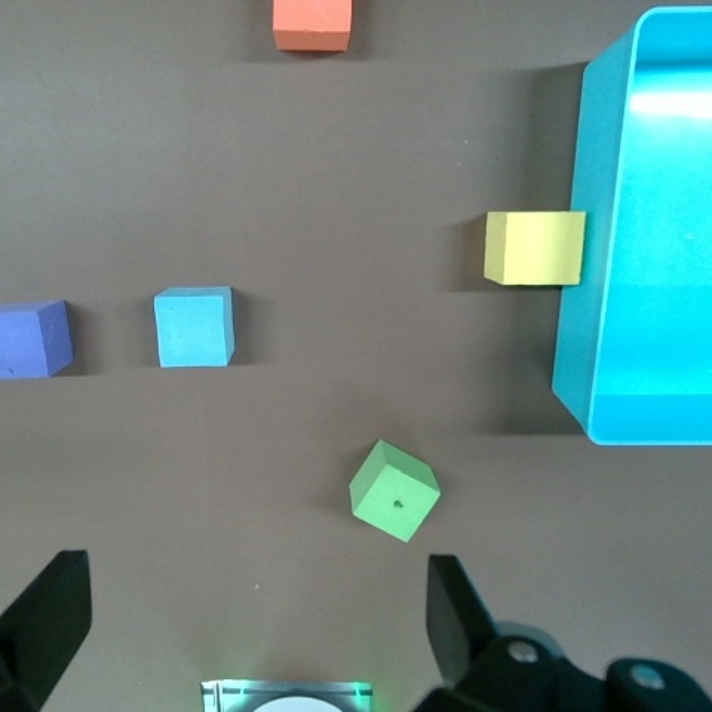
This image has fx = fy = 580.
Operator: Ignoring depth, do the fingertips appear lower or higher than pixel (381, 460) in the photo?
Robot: lower
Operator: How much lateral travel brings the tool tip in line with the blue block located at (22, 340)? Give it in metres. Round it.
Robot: 0.23 m to the left
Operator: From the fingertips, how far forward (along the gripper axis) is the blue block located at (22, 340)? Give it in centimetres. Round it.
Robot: 34 cm
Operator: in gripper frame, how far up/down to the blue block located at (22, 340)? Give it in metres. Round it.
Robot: 0.04 m up
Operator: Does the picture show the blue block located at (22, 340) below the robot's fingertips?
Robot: no
